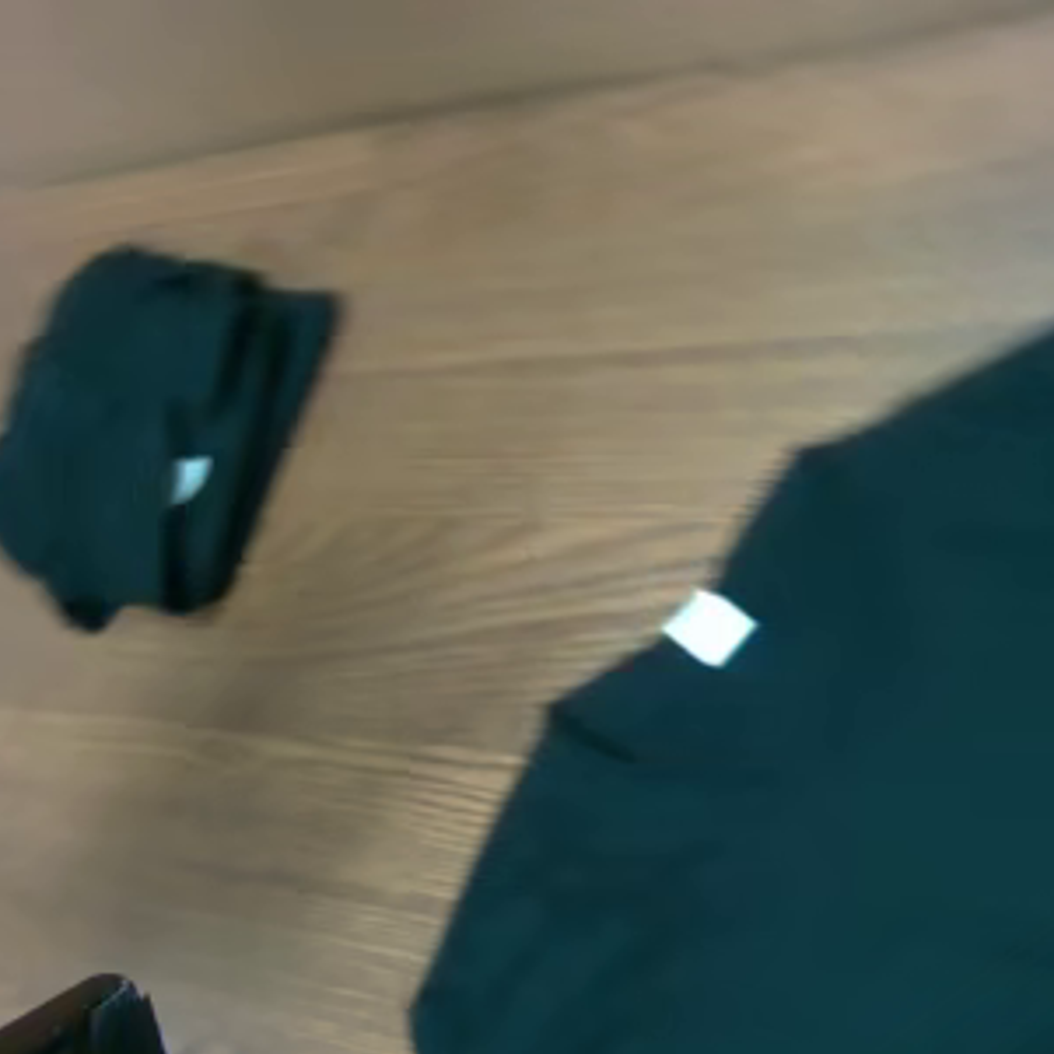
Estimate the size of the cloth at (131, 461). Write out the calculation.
Actual span ≈ 22.5 cm
Endpoints: (67, 617), (212, 264)
Apparent span = √((212 − 67)² + (617 − 264)²) = 382 px
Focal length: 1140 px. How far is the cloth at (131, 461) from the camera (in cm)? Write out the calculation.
Depth = focal length × actual span / apparent span = 1140 × 22.5 / 382 = 67.1 cm
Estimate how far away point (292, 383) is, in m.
0.65
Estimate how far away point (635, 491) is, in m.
0.56
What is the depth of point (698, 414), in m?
0.56
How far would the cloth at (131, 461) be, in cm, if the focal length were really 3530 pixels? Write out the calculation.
Depth = focal length × actual span / apparent span = 3530 × 22.5 / 382 = 207.9 cm
